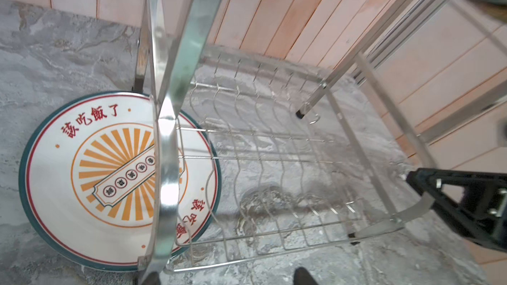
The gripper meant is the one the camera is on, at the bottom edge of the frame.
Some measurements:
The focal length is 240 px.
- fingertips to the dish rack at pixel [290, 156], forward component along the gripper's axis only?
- Projected onto the approach axis, the distance from the fingertips to the dish rack comes to 28.5 cm.
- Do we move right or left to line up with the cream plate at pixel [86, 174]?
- To grasp the cream plate at pixel [86, 174], the jaws have to slide left.
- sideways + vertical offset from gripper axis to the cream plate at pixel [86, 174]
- The in-plane displacement from the gripper axis to the cream plate at pixel [86, 174] amounts to 14.9 cm left and 5.6 cm down.
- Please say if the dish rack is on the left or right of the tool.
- The lateral correction needed for the dish rack is to the right.
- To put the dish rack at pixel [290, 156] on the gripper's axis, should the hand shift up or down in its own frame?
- To aim directly at the dish rack at pixel [290, 156], the end effector must shift, in its own frame, down.
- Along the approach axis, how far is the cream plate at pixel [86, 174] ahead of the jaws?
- The axial distance from the jaws to the cream plate at pixel [86, 174] is 15.2 cm.
